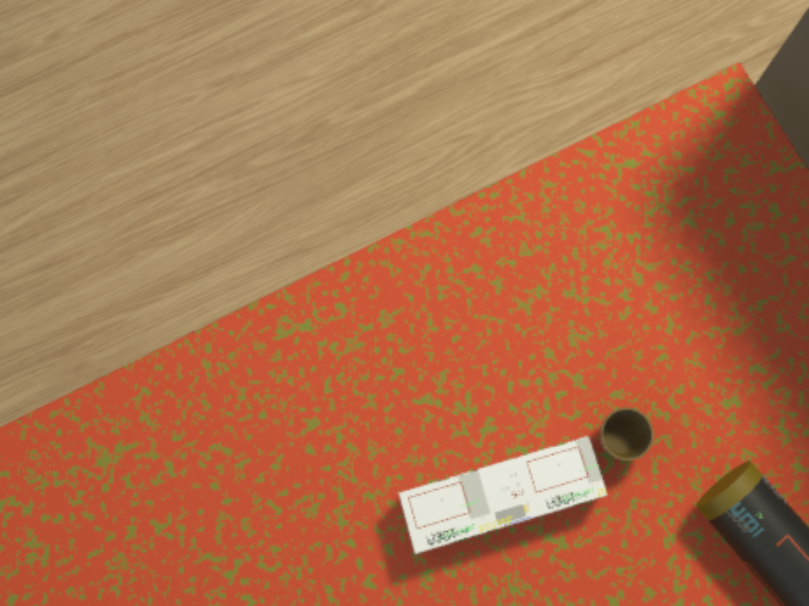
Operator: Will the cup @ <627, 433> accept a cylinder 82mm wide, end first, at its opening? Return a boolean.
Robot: false
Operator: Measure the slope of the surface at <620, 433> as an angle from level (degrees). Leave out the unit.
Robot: 0
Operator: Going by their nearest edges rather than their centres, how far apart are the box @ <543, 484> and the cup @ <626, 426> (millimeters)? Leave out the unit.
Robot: 11
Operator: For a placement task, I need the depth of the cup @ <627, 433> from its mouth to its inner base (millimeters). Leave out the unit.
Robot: 37
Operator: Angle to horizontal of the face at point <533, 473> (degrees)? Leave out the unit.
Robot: 0
